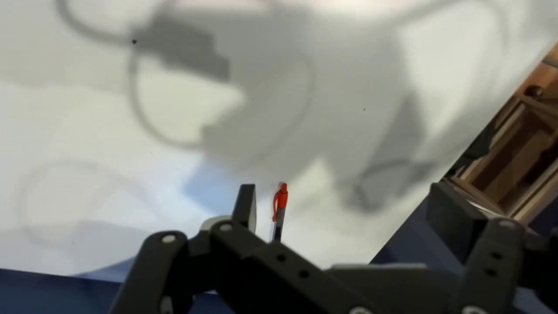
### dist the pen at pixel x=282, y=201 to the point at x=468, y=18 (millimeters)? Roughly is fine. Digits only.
255

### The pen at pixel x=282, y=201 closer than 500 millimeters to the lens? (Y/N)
Y

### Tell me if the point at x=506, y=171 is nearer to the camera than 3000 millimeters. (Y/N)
Y

